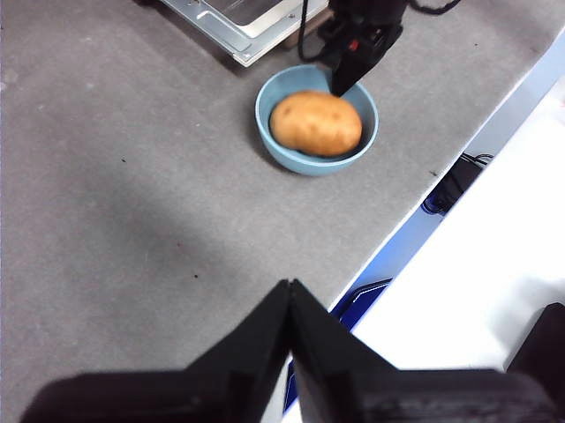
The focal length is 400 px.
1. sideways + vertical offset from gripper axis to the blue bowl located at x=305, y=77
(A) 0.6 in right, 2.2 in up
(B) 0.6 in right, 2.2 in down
A
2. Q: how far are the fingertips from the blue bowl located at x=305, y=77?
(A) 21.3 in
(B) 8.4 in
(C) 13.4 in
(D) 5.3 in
C
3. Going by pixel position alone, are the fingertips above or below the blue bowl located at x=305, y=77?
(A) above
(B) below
B
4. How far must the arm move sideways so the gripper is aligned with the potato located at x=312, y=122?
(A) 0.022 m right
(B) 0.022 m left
A
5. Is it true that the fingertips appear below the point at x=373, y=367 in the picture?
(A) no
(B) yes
A
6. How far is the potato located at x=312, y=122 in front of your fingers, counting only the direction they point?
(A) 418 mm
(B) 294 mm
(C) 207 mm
B
